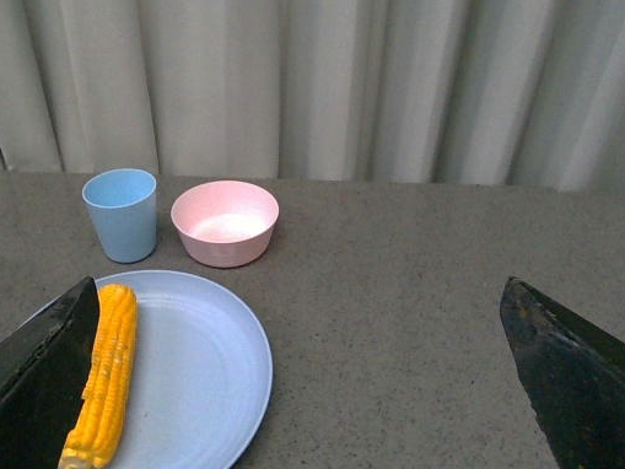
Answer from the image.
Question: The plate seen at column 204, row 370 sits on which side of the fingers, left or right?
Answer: Left, that's it.

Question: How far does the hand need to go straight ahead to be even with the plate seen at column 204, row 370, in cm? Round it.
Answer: The plate seen at column 204, row 370: 20 cm.

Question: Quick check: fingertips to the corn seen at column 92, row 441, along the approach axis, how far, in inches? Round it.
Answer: 4 in along the approach axis.

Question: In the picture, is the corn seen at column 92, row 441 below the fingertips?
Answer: Yes.

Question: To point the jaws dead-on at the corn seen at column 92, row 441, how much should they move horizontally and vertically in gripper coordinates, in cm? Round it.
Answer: Aligning the claw with the corn seen at column 92, row 441 in gripper coordinates takes 11 cm left and 24 cm down.

